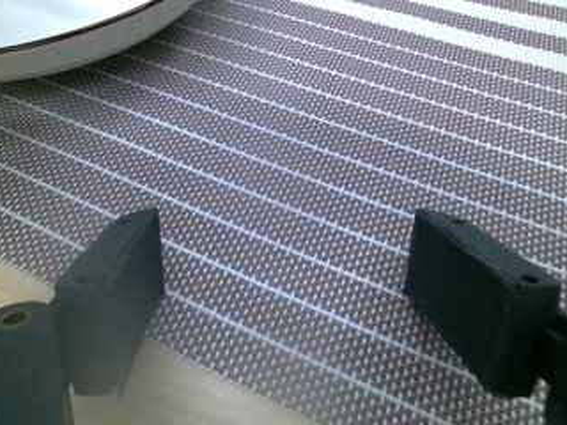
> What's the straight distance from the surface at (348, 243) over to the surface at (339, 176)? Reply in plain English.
The surface at (348, 243) and the surface at (339, 176) sit about 0.024 metres from each other.
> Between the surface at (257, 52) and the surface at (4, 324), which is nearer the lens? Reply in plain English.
Of the surface at (257, 52) and the surface at (4, 324), the one nearer the lens is the surface at (4, 324).
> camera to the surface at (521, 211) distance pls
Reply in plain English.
The camera is separated from the surface at (521, 211) by 0.125 metres.
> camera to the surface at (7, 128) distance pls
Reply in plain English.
From the viewpoint of this photo, the surface at (7, 128) is 0.128 metres away.
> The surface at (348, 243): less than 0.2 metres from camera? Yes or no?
Yes
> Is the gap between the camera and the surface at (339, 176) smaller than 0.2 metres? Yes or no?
Yes
